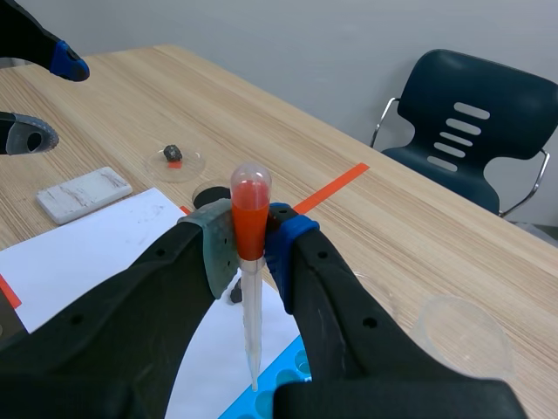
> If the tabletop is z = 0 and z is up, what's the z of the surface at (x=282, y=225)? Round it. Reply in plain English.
Its height is 0.27 m.
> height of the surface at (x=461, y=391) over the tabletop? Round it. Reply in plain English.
It's 0.30 m up.
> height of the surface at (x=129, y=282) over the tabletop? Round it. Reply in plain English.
It's 0.28 m up.
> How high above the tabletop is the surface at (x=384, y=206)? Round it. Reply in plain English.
Its height is 0.00 m.
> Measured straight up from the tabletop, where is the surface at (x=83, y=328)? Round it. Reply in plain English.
It's 0.28 m up.
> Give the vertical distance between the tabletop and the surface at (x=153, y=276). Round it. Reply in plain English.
Its height is 0.27 m.
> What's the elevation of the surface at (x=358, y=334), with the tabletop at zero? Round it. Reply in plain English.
It's 0.28 m up.
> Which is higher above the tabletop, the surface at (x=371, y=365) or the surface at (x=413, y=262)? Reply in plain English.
It's the surface at (x=371, y=365).
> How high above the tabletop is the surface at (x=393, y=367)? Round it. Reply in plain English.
It's 0.29 m up.
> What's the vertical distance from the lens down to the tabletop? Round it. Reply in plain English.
It's 0.34 m up.
